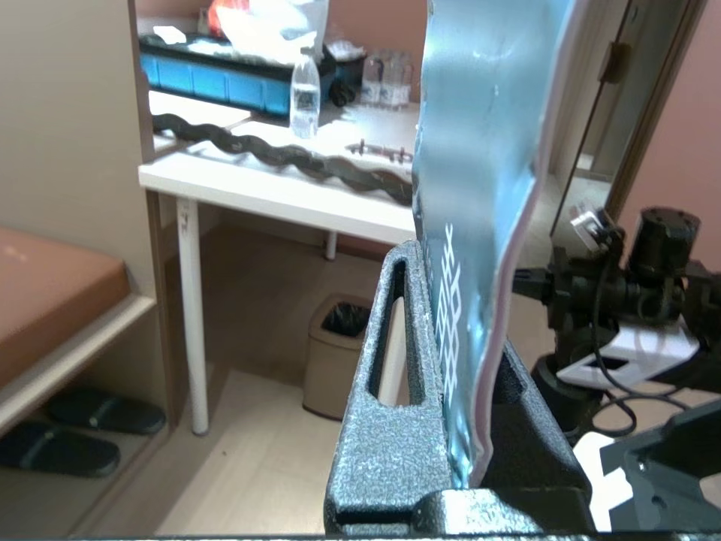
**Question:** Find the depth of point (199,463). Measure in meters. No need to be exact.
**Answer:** 1.21 meters

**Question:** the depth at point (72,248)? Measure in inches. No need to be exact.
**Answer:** 40 inches

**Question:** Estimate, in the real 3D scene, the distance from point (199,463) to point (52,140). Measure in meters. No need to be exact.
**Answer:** 0.79 meters

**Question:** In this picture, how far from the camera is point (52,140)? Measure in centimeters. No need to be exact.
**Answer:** 93 centimeters

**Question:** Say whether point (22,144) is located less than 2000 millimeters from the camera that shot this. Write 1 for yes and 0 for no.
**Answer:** 1

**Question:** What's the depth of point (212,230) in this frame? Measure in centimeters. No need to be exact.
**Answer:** 225 centimeters

